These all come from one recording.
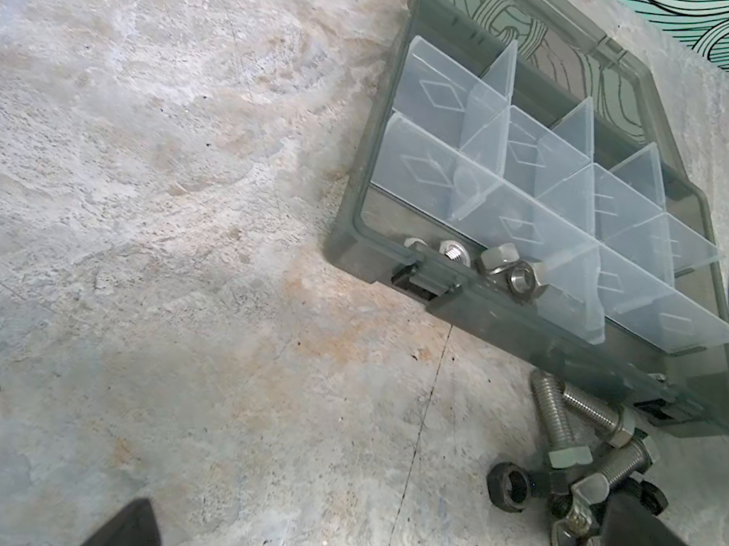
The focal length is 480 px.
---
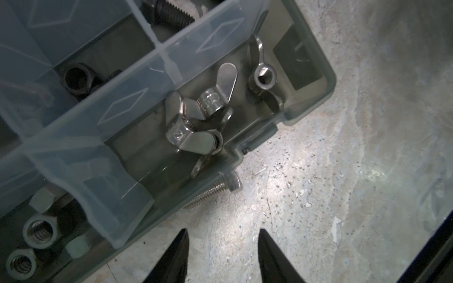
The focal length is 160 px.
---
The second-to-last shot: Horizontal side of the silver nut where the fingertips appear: left
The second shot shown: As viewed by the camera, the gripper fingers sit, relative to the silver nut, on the right.
